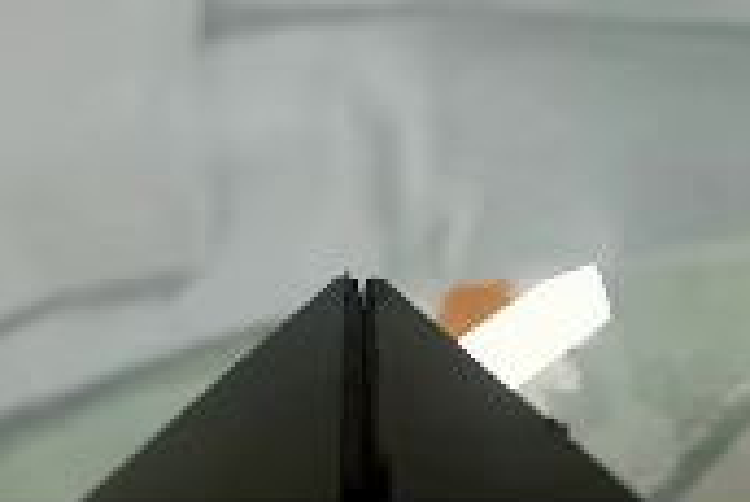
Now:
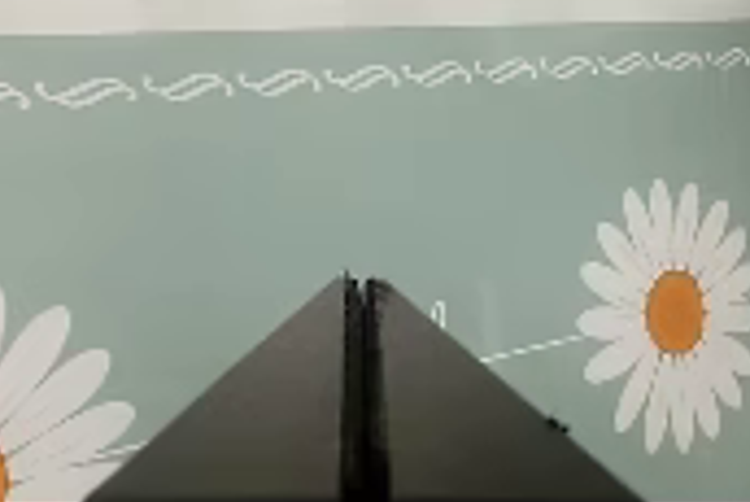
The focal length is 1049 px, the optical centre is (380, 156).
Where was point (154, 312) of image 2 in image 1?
out of view
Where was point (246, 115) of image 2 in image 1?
out of view
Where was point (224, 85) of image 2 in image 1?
out of view
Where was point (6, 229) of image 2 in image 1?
out of view
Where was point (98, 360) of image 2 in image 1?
out of view
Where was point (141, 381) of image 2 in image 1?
out of view
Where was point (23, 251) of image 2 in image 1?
out of view
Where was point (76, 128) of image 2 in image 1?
out of view
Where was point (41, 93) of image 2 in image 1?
out of view
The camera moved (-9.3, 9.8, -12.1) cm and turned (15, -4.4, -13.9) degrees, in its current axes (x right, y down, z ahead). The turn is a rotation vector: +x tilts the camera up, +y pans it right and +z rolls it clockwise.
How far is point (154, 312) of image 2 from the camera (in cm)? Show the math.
Same point in image 1: out of view, so can't triangulate
Depth ≈ 34.2 cm
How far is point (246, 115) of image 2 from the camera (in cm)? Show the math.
Same point in image 1: out of view, so can't triangulate
Depth ≈ 36.4 cm
